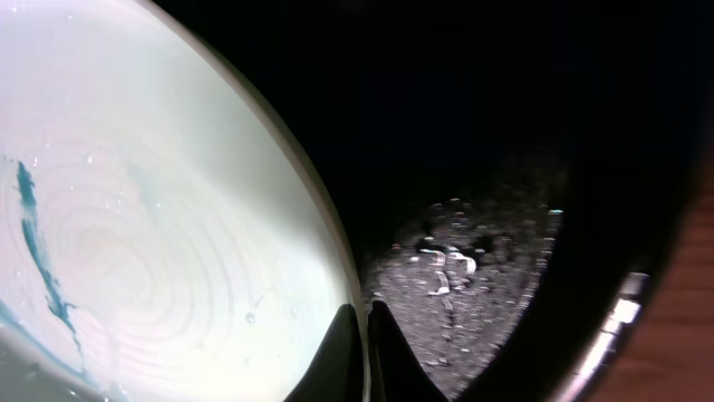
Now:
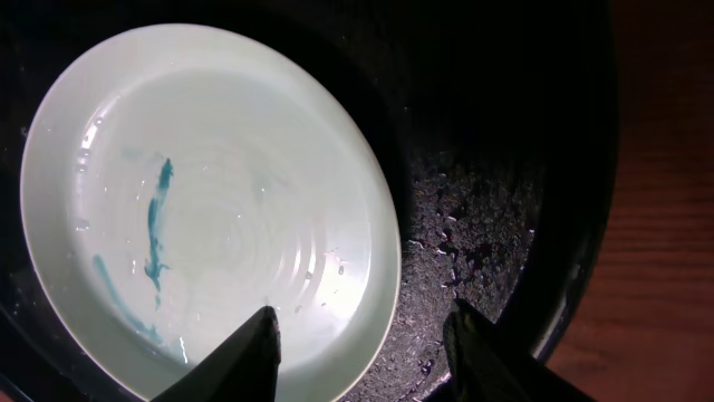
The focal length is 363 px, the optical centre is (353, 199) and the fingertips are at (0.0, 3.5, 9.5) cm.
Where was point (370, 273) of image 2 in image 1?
[330, 313]
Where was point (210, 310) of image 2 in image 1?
[139, 355]
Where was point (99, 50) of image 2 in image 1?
out of view
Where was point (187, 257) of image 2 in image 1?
[91, 293]
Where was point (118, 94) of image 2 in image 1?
out of view
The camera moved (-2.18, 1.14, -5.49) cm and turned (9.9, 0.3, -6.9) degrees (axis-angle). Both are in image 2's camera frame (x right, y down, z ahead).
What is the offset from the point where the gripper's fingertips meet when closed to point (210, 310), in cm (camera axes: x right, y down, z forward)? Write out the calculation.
In image 1: (139, 355)
Lens distortion: small
Corrected for the turn = (139, 355) rotated by (-9.9, -0.3, 6.9) degrees = (94, 406)
Disparity in x = 94 - 210 = -116 px
Pixels from centre = 94 - 353 = -259 px
Depth = (focal length · move right - pixels from centre · move ahead) / disparity = (363 · (-2.18) - (-259) · (-5.49)) / (-116) = (-791.34 - 1421.91) / (-116) = -2213.25 / (-116) = 19.1 cm
Right of the camera = (x - centre x) · depth / focal length = (210 - 353) · 19.1 / 363 = -7.5 cm
Down from the camera = (y - centre y) · depth / focal length = (310 - 199) · 19.1 / 363 = 5.8 cm
From the fingertips = (right, down, depth) - fingertips = (-7.5, 5.8, 19.1) - (0.0, 3.5, 9.5) = (-7.5, 2.3, 9.6) cm
Is that point where the fingertips would close? no
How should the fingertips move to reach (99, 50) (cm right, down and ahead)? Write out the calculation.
In image 1: out of view, so can't triangulate
Estimated depth ≈ 16.5 cm
Right of the camera ≈ -11.7 cm
Down from the camera ≈ -6.8 cm
From the fingertips = (right, down, depth) - fingertips = (-11.7, -6.8, 16.5) - (0.0, 3.5, 9.5) = (-11.7, -10.3, 7.0) cm
Is that point where the fingertips would close? no
